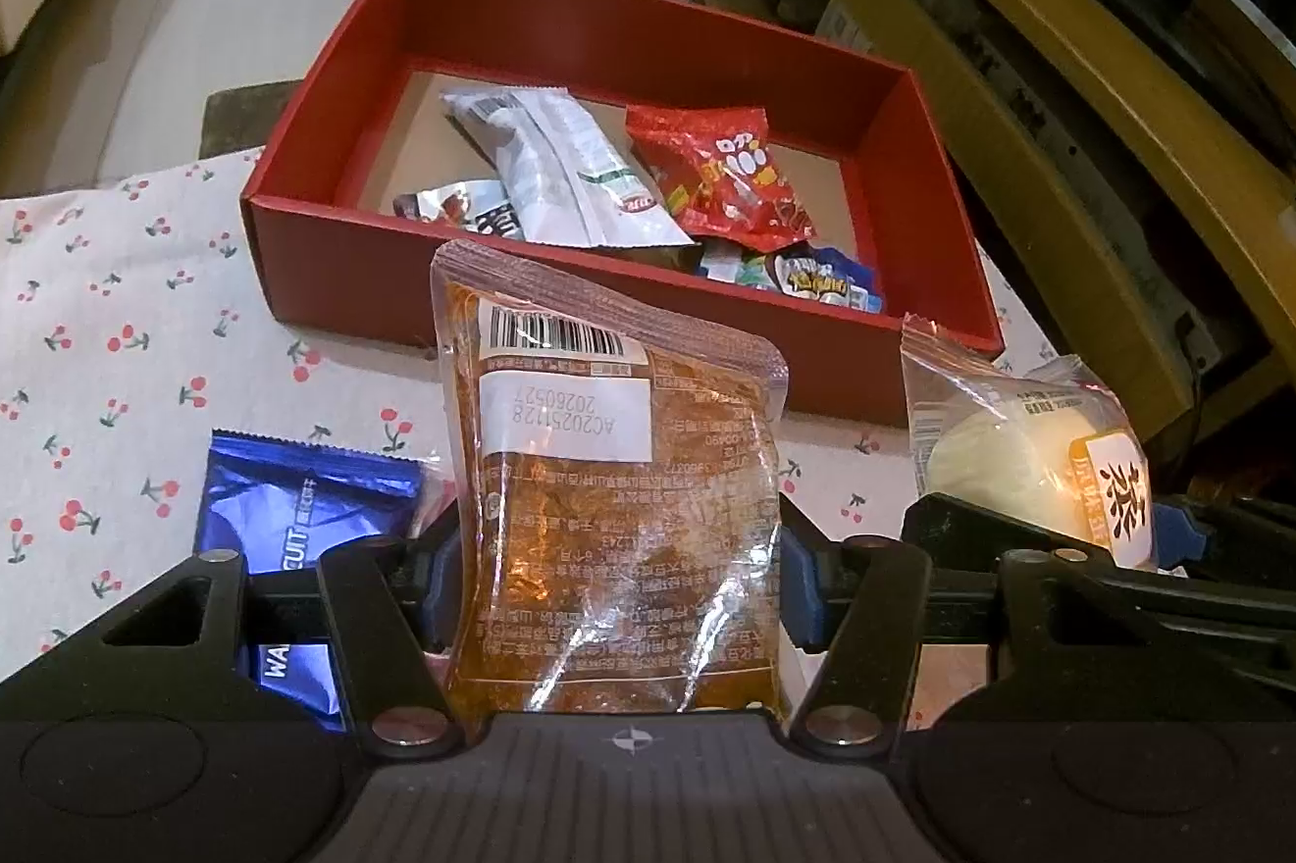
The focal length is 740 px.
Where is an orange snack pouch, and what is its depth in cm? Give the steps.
Location: (608, 492)
Opposite edges: (456, 479), (779, 475)
Span in the image = sqrt((779 - 456)^2 + (479 - 475)^2) = 323 px
True span: about 6.2 cm
Depth = focal length * true span / span in the image = 740 * 6.2 / 323 = 14.2 cm
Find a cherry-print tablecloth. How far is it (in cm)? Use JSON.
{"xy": [45, 385], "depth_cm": 22.2}
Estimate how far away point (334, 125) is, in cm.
28.4
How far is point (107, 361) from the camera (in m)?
0.238
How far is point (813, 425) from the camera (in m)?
0.306
